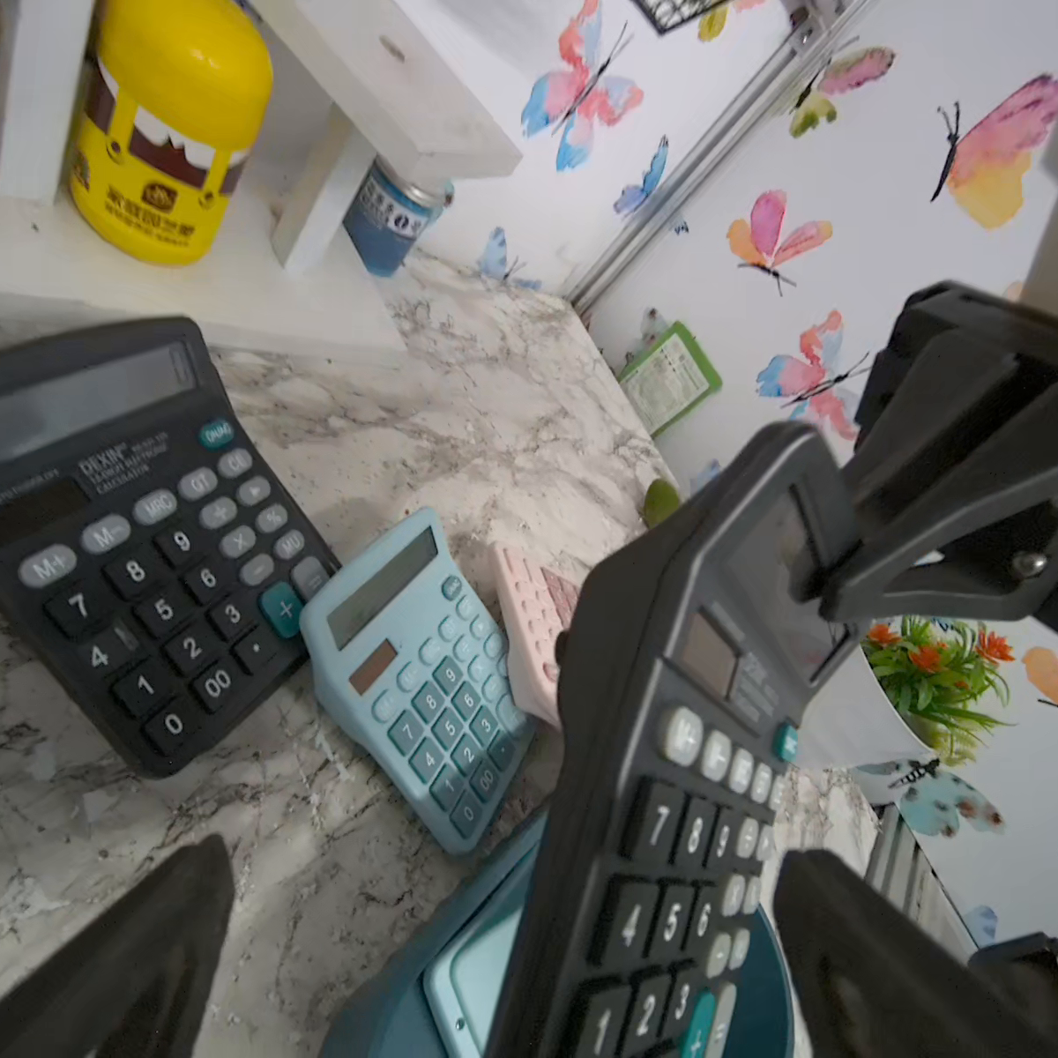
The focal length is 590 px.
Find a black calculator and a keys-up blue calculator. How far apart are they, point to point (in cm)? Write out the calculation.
Black calculator: at (108, 504), depth ≈ 22.3 cm
Keys-up blue calculator: at (401, 633), depth ≈ 31.5 cm
Difference across the image ≈ 11.2 cm
Depth difference = 31.5 - 22.3 = 9.2 cm
Straight-line distance = √(difference across the image² + depth difference²) = √(11.2² + 9.2²) = 14.5 cm
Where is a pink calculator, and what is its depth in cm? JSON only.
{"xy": [536, 592], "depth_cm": 39.7}
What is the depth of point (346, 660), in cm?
28.2
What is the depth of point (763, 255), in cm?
72.9
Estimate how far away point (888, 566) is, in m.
0.124
